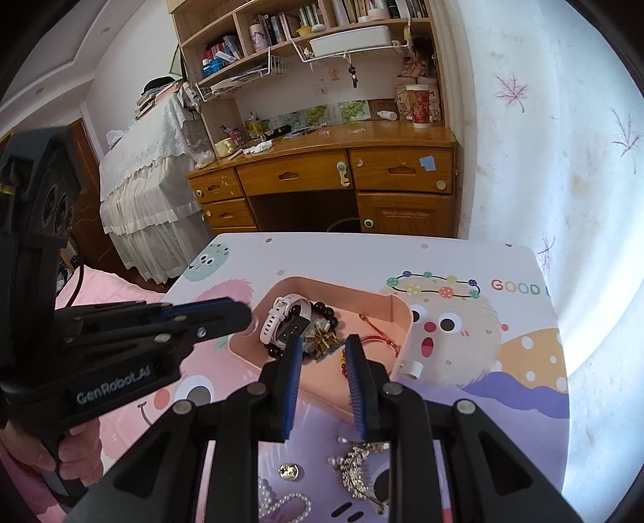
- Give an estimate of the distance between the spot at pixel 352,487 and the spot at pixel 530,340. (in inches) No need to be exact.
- 10 inches.
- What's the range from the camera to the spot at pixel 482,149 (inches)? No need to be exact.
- 12 inches.
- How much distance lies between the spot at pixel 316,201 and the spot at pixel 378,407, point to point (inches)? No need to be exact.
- 52 inches.
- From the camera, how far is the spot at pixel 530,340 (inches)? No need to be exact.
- 8 inches.
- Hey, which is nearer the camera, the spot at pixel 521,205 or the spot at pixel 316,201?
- The spot at pixel 521,205.
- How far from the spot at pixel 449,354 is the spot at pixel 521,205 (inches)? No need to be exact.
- 12 inches.
